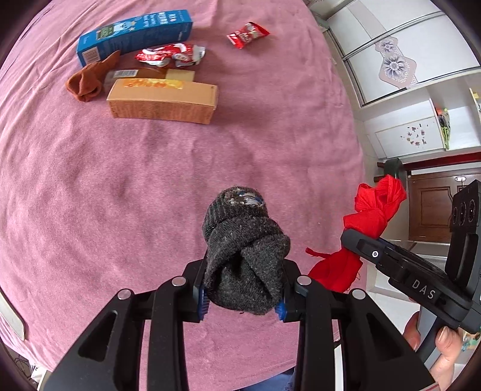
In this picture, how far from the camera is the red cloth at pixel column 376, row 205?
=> 0.149 m
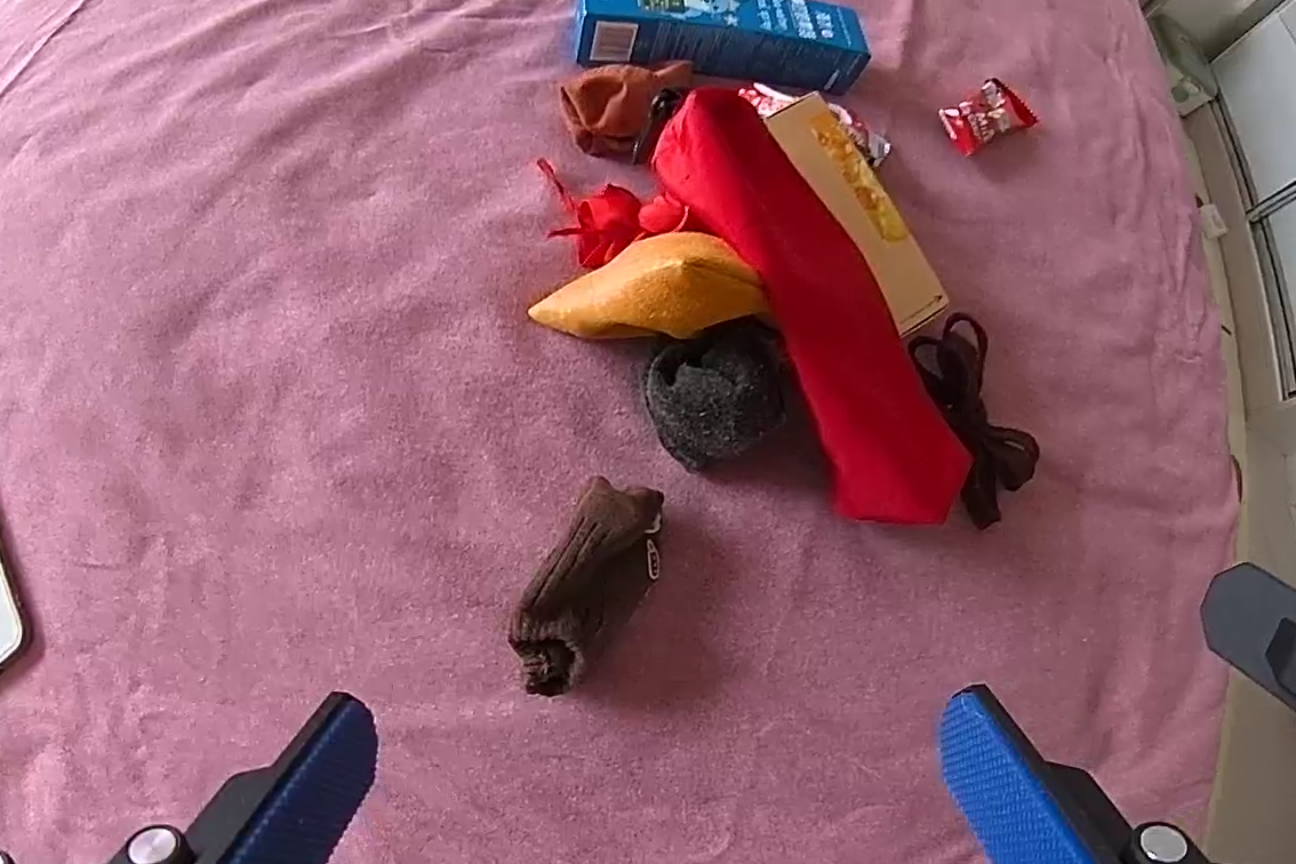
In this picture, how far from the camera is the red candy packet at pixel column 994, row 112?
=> 0.398 m
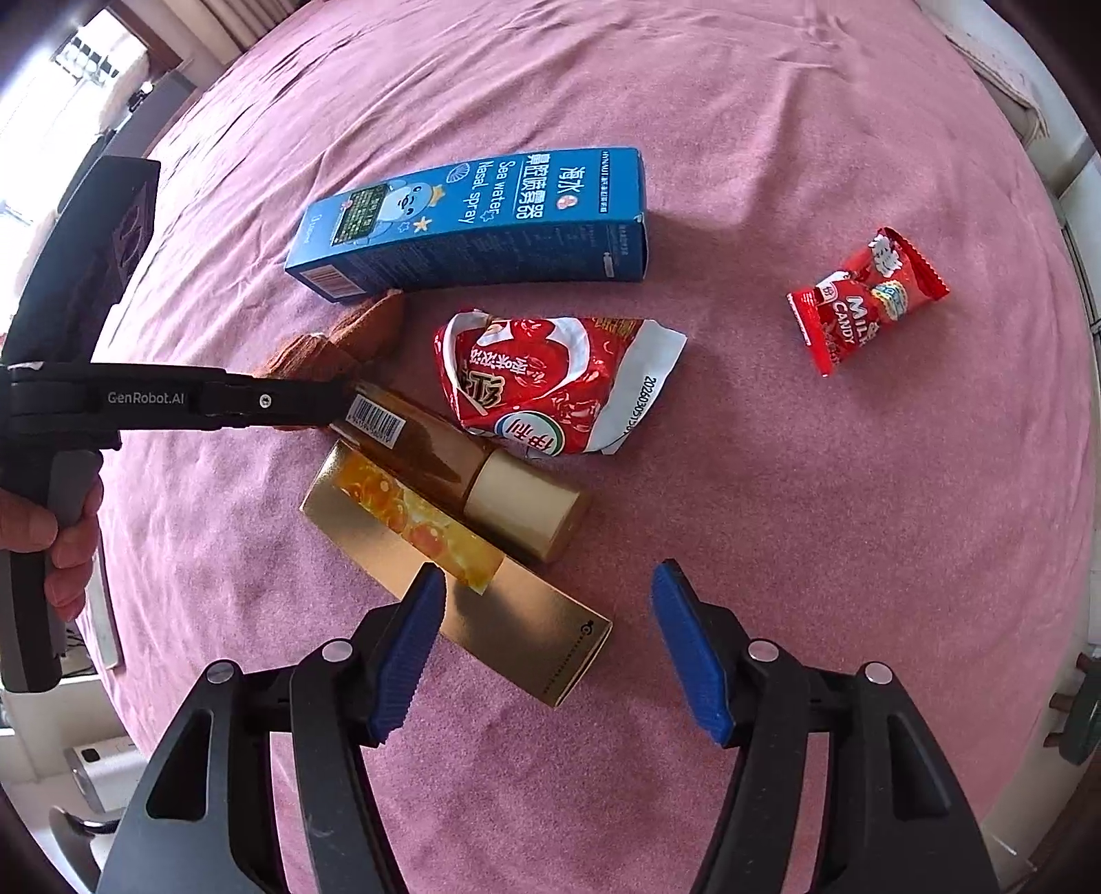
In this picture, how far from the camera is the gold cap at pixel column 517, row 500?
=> 0.144 m
